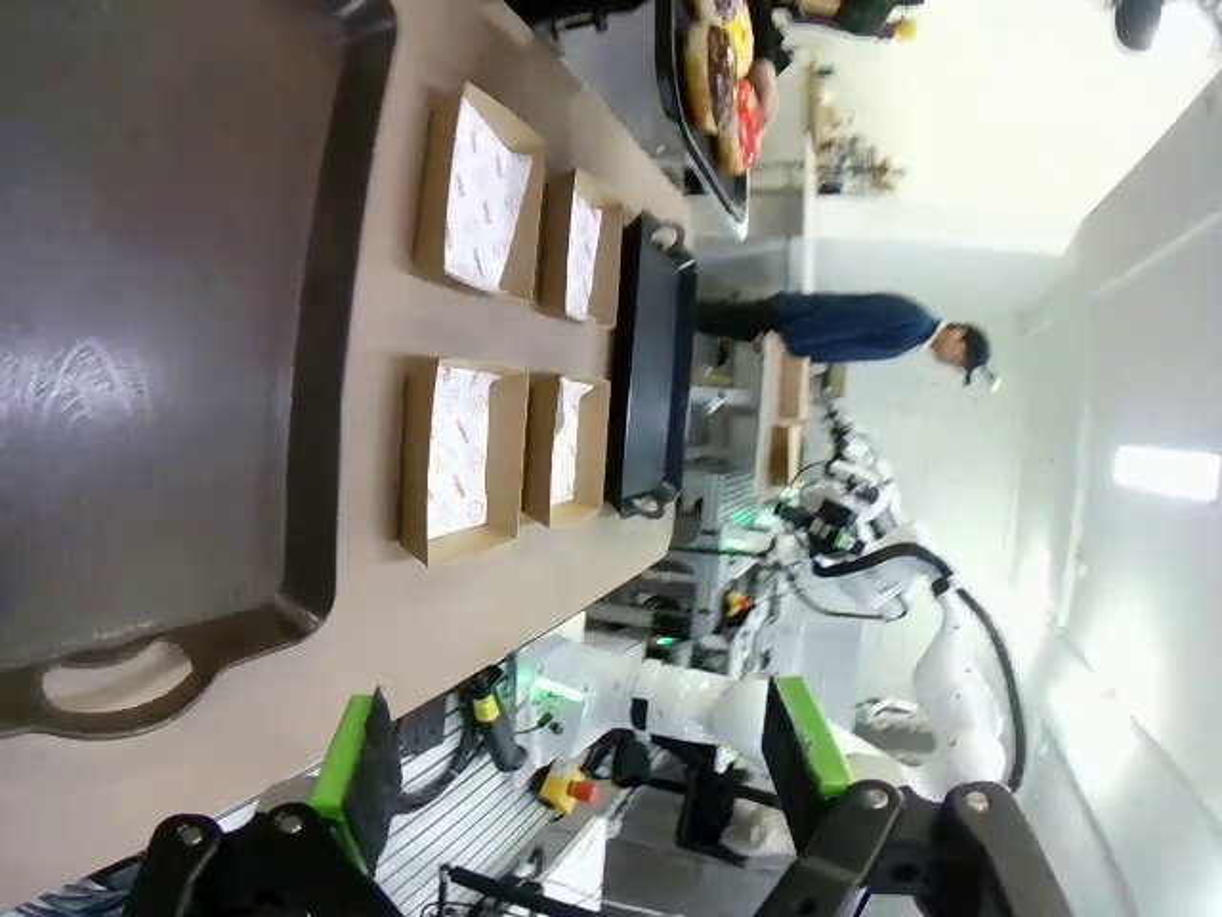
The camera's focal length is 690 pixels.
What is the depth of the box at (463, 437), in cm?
54.2
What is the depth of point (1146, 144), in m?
2.73
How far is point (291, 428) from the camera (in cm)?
36.8
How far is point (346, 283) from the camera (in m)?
0.37
